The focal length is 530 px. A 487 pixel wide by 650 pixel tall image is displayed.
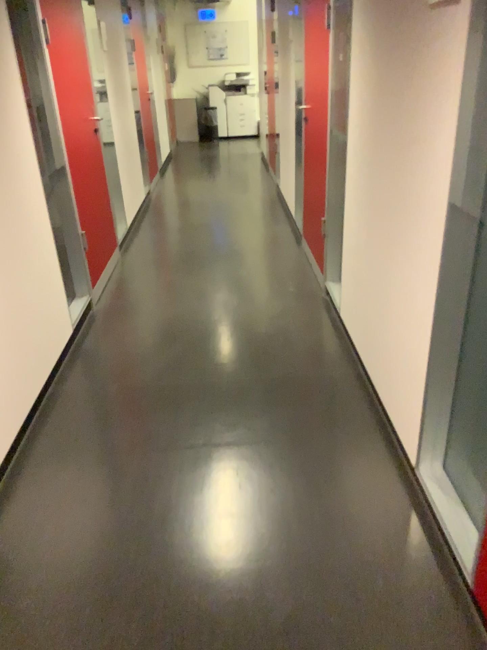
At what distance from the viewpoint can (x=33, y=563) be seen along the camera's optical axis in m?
1.68

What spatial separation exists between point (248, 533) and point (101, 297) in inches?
88.6

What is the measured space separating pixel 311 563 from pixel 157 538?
0.50 metres

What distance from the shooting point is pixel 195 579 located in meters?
1.60

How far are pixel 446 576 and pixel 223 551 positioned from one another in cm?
67

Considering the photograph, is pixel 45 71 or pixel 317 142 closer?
pixel 45 71

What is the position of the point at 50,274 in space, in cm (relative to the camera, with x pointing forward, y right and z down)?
(262, -94, -21)

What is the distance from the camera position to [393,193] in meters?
1.91

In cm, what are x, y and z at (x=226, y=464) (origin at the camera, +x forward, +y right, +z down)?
(204, -6, 56)

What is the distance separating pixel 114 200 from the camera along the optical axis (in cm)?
422

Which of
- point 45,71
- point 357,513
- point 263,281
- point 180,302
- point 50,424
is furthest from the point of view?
point 263,281

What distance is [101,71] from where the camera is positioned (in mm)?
3896

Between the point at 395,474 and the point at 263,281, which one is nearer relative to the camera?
the point at 395,474

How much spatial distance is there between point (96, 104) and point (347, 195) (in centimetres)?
208

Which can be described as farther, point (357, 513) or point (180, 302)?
point (180, 302)

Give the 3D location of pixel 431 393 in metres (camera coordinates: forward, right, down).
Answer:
(1.70, 0.60, 0.24)

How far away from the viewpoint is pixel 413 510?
5.89ft

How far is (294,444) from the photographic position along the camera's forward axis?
2139mm

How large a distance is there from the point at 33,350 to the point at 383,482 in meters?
1.55

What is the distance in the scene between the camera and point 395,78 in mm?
1817

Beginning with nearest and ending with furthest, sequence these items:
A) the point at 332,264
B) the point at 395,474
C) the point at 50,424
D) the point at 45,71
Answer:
the point at 395,474 < the point at 50,424 < the point at 45,71 < the point at 332,264

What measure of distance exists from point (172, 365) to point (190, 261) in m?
1.60

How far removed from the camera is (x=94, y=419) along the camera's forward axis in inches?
92.4
